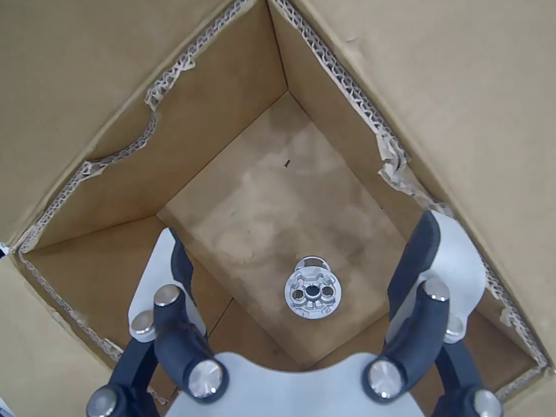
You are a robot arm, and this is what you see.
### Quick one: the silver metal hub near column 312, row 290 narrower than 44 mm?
No

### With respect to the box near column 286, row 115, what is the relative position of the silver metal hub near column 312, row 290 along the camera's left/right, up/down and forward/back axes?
Right 30 mm, down 187 mm and back 34 mm

